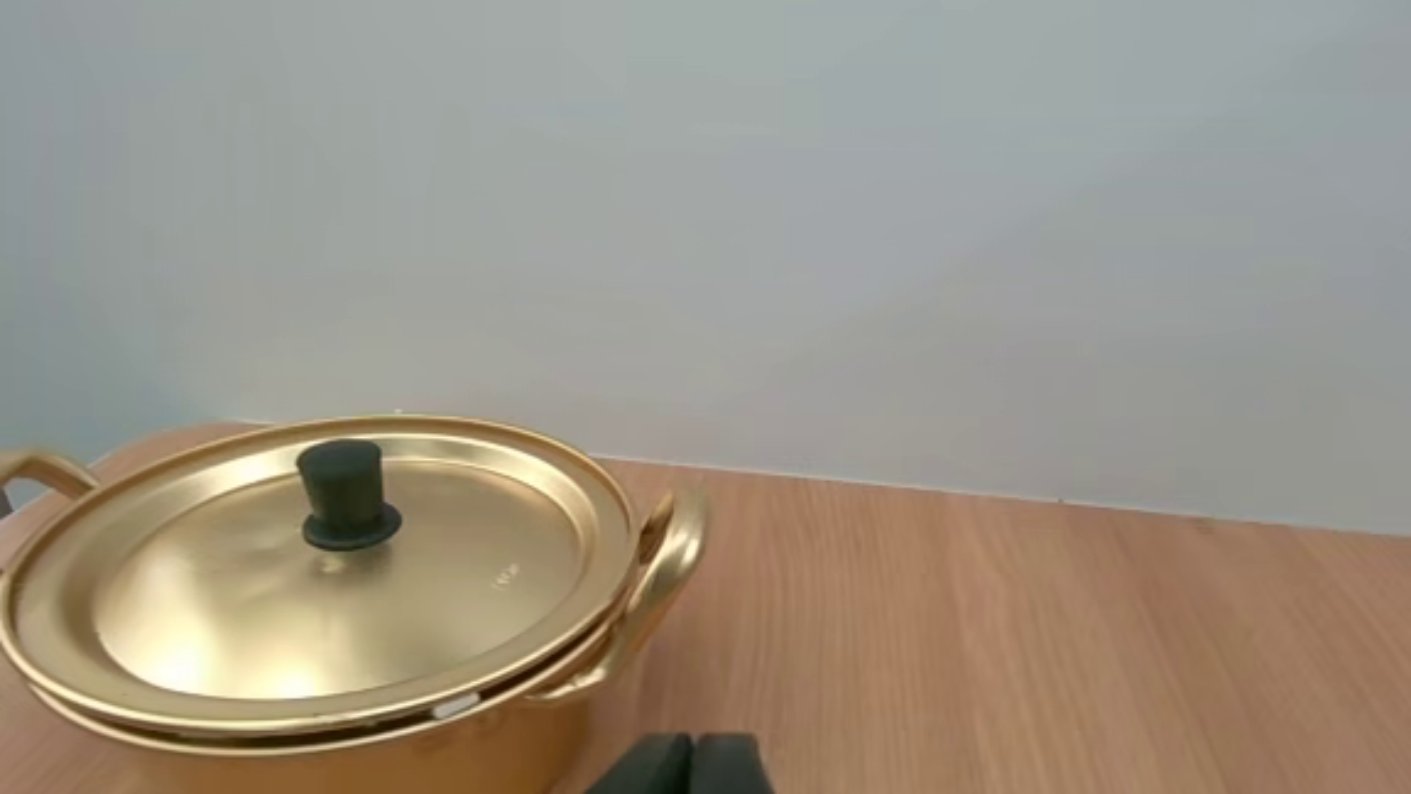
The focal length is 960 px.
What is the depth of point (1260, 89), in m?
0.388
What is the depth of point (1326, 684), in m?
0.376
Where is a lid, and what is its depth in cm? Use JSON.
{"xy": [334, 572], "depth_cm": 24.8}
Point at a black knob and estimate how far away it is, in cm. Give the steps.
Pixel: (351, 515)
Opposite edges: (343, 438), (354, 548)
Apparent size = sqrt((354 - 343)**2 + (548 - 438)**2) = 111 px
True size ~ 3.0 cm
Depth = focal length * true size / apparent size = 960 * 3.0 / 111 = 25.9 cm
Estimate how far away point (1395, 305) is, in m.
0.430
